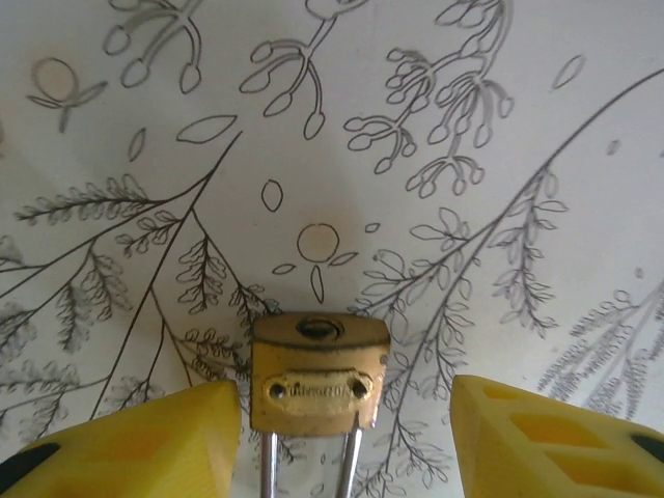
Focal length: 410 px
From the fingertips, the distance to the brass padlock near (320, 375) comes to 14 mm.
